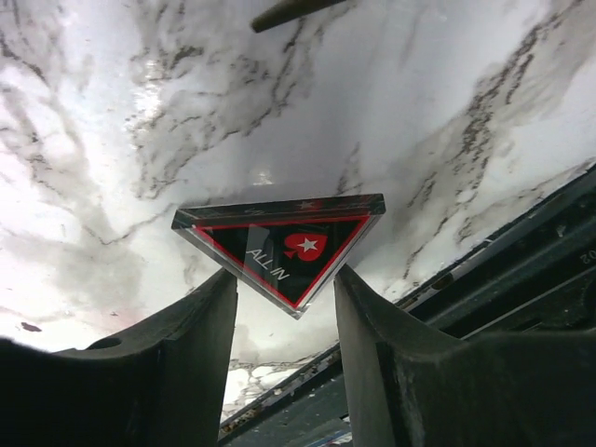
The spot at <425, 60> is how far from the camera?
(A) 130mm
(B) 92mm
(B) 92mm

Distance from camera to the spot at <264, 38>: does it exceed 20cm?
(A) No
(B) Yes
(A) No

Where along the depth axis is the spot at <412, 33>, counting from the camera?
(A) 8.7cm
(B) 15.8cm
(A) 8.7cm

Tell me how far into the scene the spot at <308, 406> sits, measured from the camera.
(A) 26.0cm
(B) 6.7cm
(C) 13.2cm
(A) 26.0cm

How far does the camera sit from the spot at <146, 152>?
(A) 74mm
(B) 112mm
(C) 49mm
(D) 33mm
(B) 112mm

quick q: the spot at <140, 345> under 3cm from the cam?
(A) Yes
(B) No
(B) No

